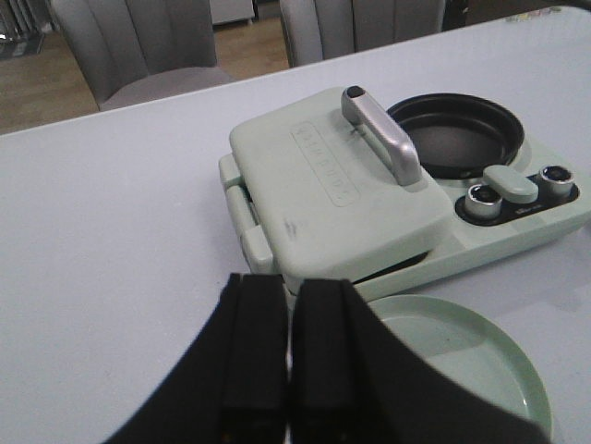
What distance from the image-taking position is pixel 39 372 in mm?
430

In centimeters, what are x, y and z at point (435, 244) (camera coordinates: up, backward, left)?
(-3.8, -40.3, -12.3)

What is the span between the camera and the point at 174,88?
1.560 meters

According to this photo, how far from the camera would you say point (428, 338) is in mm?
417

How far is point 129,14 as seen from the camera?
153.7cm

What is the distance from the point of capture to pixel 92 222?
23.32 inches

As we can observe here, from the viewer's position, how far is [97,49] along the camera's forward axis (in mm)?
1464

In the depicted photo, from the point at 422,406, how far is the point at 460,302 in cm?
41.6

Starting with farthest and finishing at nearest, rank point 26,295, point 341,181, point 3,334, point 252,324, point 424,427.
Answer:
point 26,295
point 3,334
point 341,181
point 252,324
point 424,427

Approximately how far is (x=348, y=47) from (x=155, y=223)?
3.318 feet

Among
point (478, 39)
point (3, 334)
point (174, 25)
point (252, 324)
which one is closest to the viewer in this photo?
point (252, 324)

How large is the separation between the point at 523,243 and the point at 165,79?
4.735ft

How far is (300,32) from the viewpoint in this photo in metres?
1.250

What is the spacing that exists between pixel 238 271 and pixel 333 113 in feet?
0.686

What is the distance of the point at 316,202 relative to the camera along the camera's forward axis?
1.402ft

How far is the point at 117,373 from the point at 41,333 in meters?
0.106

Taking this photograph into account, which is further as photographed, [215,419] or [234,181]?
[234,181]

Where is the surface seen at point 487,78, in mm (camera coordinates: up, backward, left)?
(215, -799, -334)

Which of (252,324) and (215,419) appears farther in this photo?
(252,324)

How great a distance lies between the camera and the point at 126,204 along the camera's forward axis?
2.012 ft

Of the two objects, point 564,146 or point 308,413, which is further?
point 564,146

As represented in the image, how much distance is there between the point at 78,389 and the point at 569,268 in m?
0.492

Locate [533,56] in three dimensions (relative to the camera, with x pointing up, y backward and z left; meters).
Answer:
(0.266, -0.844, -0.438)
